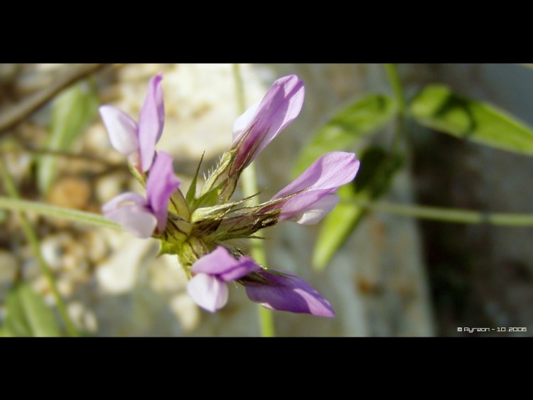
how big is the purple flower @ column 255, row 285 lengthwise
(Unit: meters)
0.018 m or so.
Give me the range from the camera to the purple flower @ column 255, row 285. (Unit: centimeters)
The depth is 12.5 cm.
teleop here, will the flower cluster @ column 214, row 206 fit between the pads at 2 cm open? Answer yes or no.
no
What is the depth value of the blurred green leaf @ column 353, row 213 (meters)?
Somewhere near 0.200 m.
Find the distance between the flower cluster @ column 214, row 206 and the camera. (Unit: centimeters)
I'd estimate 12.9 cm.
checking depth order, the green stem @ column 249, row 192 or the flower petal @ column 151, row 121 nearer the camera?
That's the flower petal.
